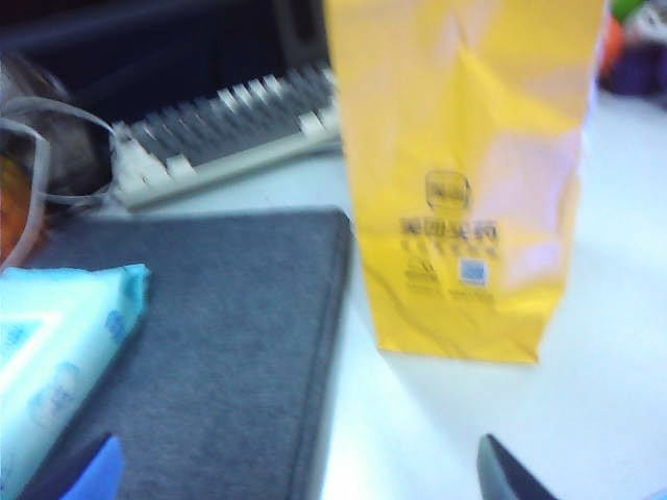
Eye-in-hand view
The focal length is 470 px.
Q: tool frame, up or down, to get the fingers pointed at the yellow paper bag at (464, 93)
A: up
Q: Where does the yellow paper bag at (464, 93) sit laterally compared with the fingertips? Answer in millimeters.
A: right: 55 millimeters
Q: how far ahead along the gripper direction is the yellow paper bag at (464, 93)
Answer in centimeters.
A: about 12.5 centimeters
